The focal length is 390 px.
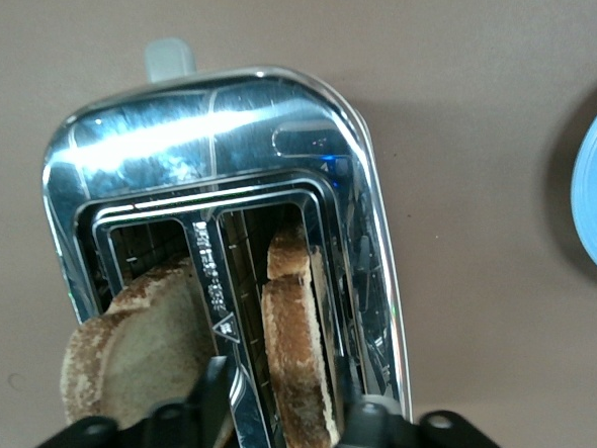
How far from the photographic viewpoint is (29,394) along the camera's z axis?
0.453 m

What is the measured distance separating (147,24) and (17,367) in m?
0.400

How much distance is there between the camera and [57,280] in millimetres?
406

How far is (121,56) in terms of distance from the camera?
0.338m

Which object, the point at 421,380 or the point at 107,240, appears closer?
the point at 107,240

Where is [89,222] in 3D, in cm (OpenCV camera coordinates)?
(-9.3, 0.0, 17.6)

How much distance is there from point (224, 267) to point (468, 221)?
0.235 metres

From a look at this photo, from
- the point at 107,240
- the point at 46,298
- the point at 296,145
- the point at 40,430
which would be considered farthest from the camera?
the point at 40,430

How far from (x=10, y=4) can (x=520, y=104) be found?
0.430 meters

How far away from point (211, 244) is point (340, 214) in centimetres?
5.6

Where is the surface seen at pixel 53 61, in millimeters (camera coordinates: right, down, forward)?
(-216, -144, 349)

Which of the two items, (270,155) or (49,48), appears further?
(49,48)

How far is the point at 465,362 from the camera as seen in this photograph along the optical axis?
358mm

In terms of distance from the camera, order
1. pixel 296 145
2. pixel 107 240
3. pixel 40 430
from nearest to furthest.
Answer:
pixel 296 145 → pixel 107 240 → pixel 40 430

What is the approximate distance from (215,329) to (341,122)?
0.106m

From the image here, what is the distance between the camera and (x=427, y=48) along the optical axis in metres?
0.299

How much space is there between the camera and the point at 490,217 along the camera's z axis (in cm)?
32.2

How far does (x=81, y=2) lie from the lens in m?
0.332

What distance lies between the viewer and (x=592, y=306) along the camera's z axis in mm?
326

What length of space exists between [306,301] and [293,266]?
0.056ft

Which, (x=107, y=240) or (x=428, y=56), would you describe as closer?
(x=107, y=240)

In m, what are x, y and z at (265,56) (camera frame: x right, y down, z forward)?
(-0.027, -0.136, 0.320)

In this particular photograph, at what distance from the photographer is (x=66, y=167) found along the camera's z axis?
170 mm
